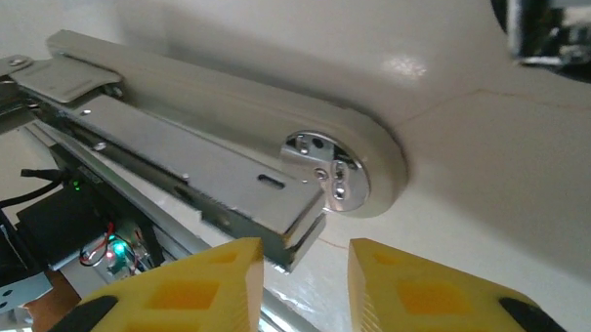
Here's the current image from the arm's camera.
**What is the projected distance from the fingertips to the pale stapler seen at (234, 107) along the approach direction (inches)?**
Close to 1.3in.

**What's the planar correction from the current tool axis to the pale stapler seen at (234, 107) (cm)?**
Go 2.1cm to the left and 2.5cm up.

